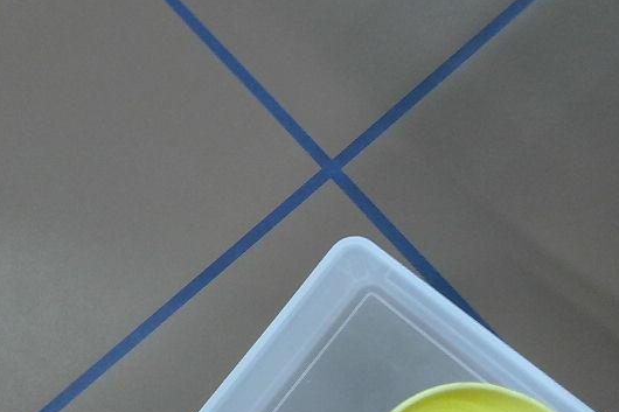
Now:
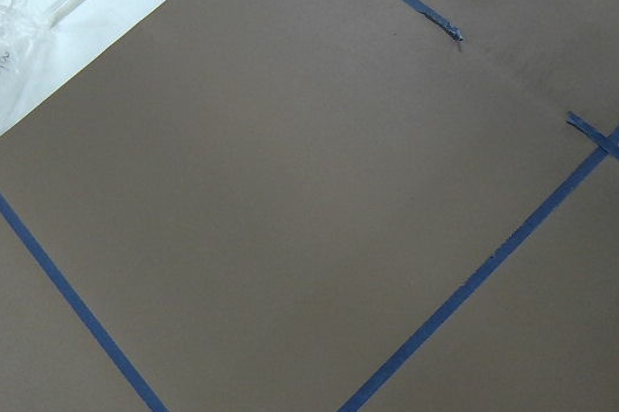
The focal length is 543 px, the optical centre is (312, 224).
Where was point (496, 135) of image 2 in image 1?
out of view
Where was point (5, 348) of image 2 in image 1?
[102, 35]
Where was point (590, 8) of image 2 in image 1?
out of view
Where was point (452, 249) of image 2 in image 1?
out of view
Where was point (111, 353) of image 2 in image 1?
[204, 35]
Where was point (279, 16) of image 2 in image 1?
out of view
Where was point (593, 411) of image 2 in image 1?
out of view
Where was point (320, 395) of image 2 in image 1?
[410, 65]
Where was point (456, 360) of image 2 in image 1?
[552, 31]
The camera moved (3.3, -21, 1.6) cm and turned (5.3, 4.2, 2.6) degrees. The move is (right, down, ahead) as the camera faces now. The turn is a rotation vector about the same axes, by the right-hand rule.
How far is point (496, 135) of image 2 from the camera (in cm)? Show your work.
In image 1: out of view, so can't triangulate
Estimated depth ≈ 45.1 cm
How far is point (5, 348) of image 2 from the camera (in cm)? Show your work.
In image 1: (102, 35)
Lens distortion: small
With the camera's turn undone = (102, 35) rotated by (-5.3, -4.2, -2.6) degrees = (54, 95)
Parallax in y = 95 - 348 = -253 px
Pixels from centre = 95 - 224 = -129 px
Depth = (focal length × move down - pixels from centre × move ahead) / parallax = (543 × (-21) - (-129) × 1.6) / (-253) = (-11403 - (-206.4)) / (-253) = -11196.6 / (-253) = 44.3 cm
